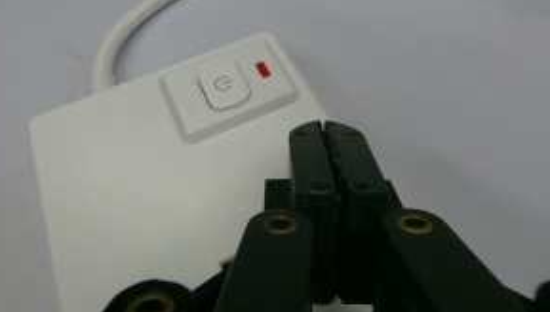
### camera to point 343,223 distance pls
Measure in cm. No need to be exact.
8

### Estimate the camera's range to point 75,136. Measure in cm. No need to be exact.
13

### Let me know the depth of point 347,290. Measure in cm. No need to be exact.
8

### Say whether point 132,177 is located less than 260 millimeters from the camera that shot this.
yep

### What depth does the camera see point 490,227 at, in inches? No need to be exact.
5

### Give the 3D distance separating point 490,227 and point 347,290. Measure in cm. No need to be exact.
7

